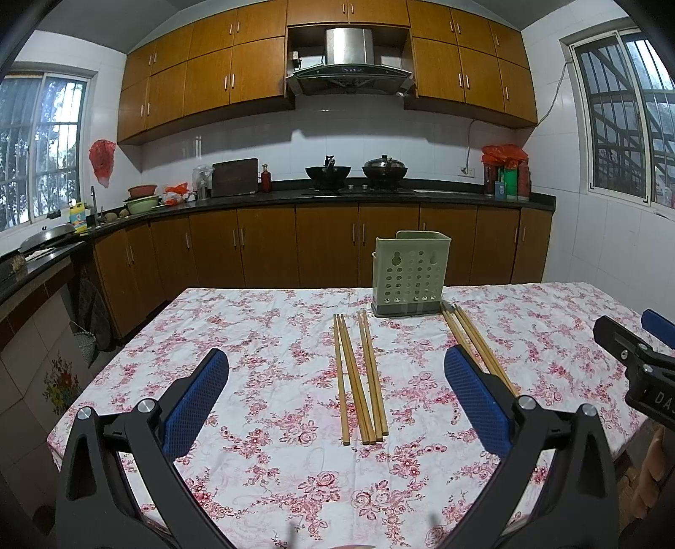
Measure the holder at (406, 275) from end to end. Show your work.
True size ≈ 16.0 cm
Edge pixels: (409, 316), (412, 230)
Size in pixels = √((412 − 409)² + (316 − 230)²) = 86 px
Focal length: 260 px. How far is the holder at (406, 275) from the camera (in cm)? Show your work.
Depth = focal length × true size ÷ size in pixels = 260 × 16.0 ÷ 86 = 48.4 cm
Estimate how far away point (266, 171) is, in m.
1.94
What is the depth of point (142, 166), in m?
1.93
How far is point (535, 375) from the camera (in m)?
0.28
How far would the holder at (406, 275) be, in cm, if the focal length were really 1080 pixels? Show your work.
Depth = focal length × true size ÷ size in pixels = 1080 × 16.0 ÷ 86 = 200.9 cm
